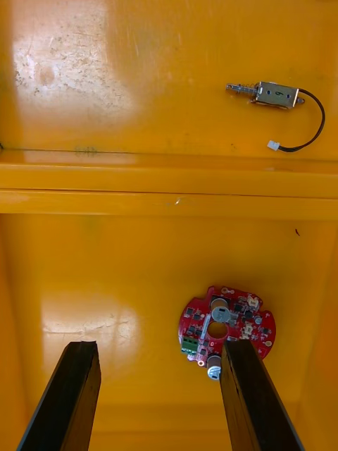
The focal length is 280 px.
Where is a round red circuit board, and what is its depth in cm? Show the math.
Pixel: (235, 315)
Edges: (179, 330), (273, 317)
Size in pixels = sqrt((273 - 179)^2 + (330 - 317)^2) = 95 px
Actual size ≈ 9.0 cm
Depth = focal length * actual size / size in pixels = 280 * 9.0 / 95 = 26.5 cm
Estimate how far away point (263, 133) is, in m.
0.225
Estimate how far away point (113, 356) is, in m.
0.282
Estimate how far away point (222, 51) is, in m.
0.207
